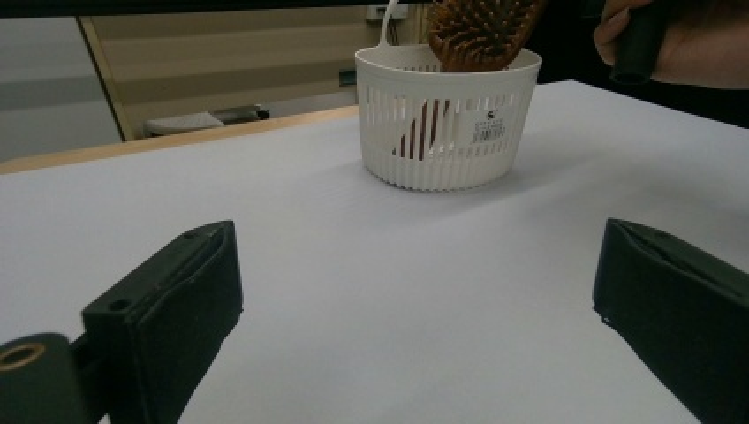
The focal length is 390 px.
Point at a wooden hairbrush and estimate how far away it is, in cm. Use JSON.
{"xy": [483, 29], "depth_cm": 30.2}
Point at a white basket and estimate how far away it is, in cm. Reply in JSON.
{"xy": [440, 119], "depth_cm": 29.1}
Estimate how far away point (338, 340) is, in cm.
20.2
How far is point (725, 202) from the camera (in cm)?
32.4
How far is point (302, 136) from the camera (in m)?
0.437
